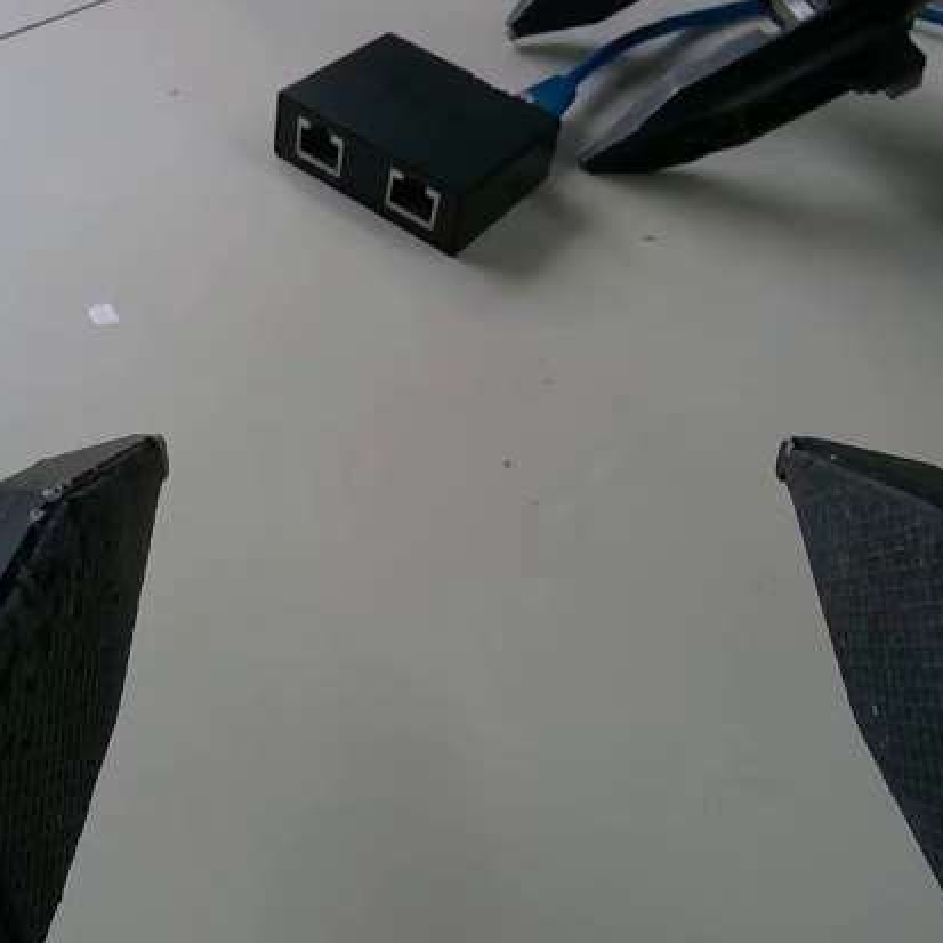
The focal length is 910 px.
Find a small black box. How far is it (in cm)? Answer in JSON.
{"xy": [396, 126], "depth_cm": 22.6}
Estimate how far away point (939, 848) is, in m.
0.073
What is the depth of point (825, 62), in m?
0.221
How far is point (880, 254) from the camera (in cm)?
24.2
